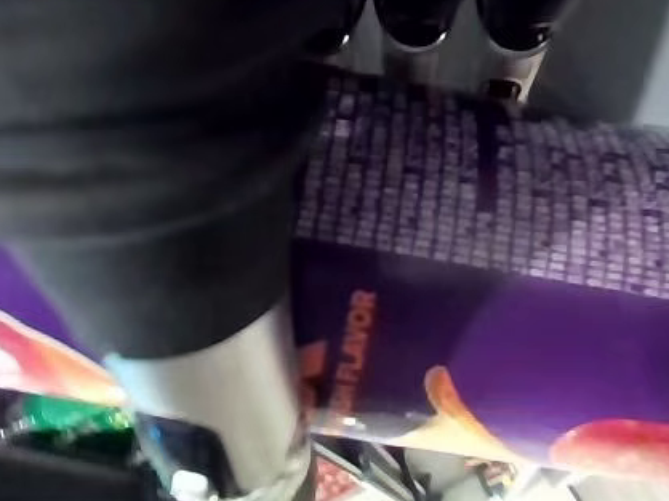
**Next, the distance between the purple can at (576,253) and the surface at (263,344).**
Straight line: 5.5 centimetres.

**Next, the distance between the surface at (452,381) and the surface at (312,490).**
Straight line: 3.8 centimetres.

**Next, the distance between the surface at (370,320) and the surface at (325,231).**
Straight line: 1.7 centimetres.

